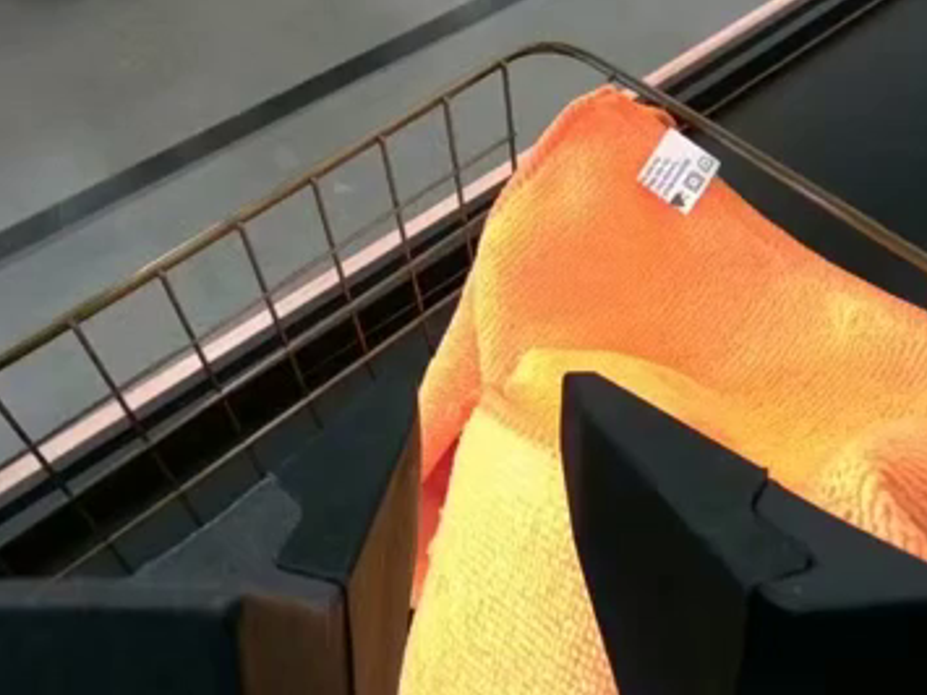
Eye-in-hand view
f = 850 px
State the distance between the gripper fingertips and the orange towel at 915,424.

approximately 10.9 cm

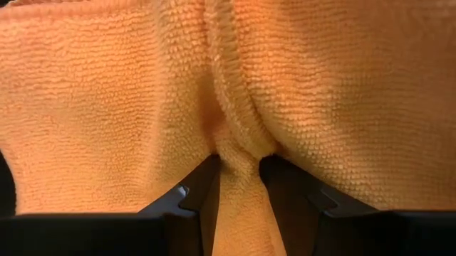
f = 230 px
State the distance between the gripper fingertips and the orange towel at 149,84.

approximately 5.8 cm

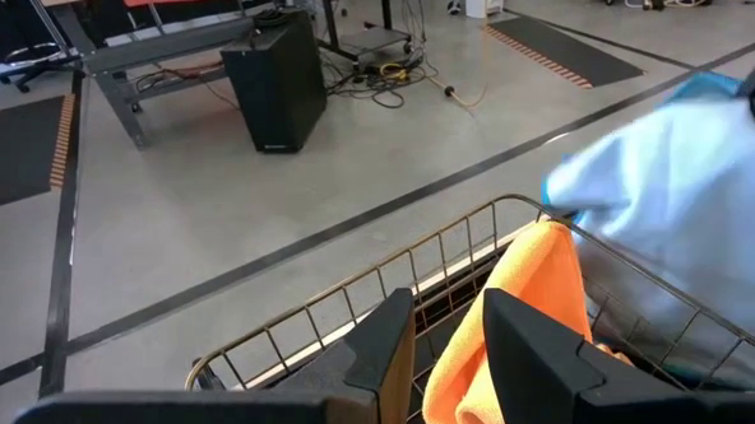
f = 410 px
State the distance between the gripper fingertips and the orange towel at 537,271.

approximately 21.0 cm

